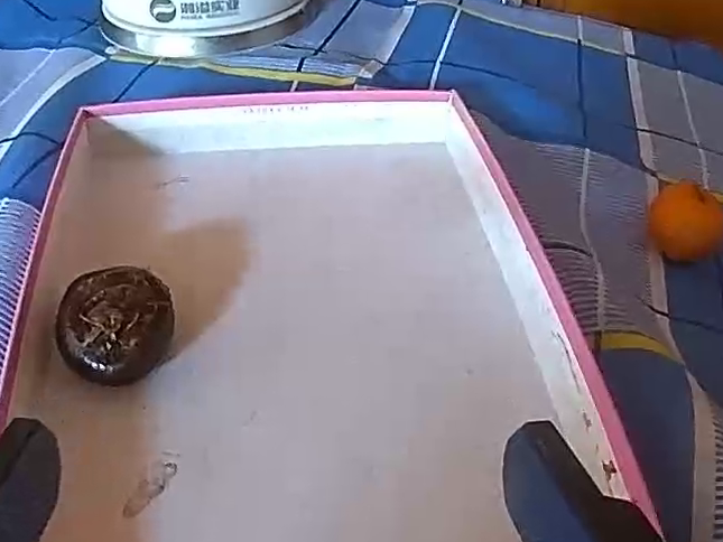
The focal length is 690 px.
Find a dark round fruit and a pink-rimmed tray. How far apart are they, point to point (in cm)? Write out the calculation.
Dark round fruit: at (116, 324), depth ~ 22.9 cm
Pink-rimmed tray: at (543, 287), depth ~ 23.9 cm
Gap in the image plane ~ 15.3 cm
Depth gap = 23.9 - 22.9 = 1.0 cm
Total distance = sqrt(gap in the image plane**2 + depth gap**2) = sqrt(15.3**2 + 1.0**2) = 15.3 cm
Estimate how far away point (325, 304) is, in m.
0.267
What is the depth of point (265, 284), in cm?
27.5
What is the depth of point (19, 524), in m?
0.090
